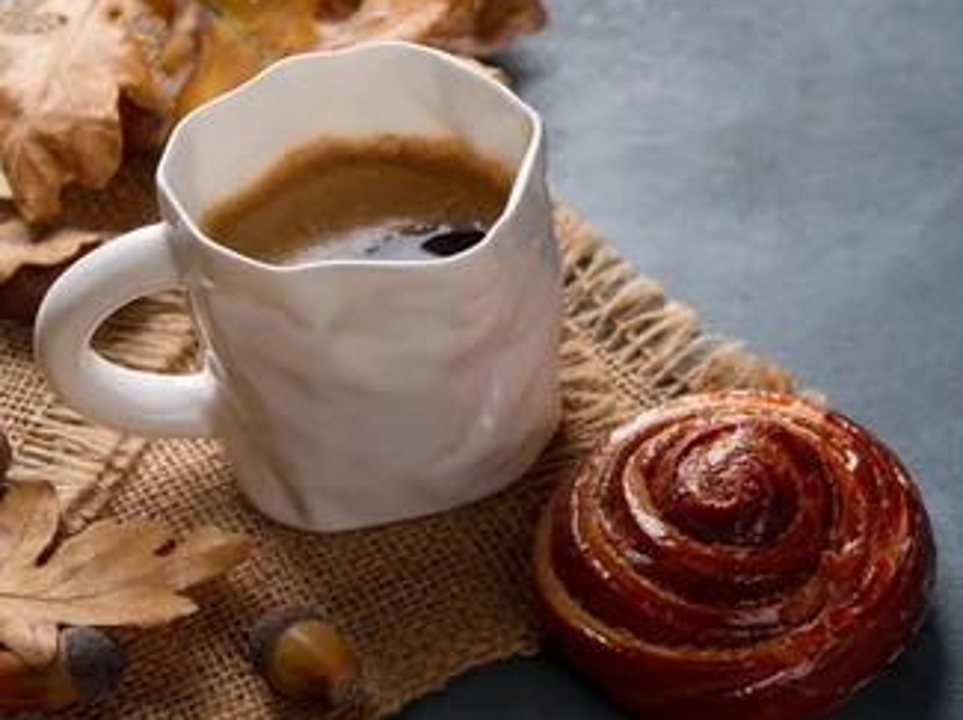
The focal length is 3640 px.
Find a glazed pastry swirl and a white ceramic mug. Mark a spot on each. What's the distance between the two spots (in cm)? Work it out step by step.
Glazed pastry swirl: at (736, 561), depth ~ 78.5 cm
White ceramic mug: at (339, 330), depth ~ 76.8 cm
Gap in the image plane ~ 9.7 cm
Depth gap = 78.5 - 76.8 = 1.7 cm
Distance = sqrt(gap in the image plane**2 + depth gap**2) = sqrt(9.7**2 + 1.7**2) = 9.8 cm
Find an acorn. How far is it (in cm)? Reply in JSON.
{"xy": [303, 659], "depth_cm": 78.3}
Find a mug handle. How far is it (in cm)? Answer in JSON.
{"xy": [102, 374], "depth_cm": 80.0}
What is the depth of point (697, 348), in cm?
87.6
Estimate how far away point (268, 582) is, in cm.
81.4
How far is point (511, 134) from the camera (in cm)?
80.7
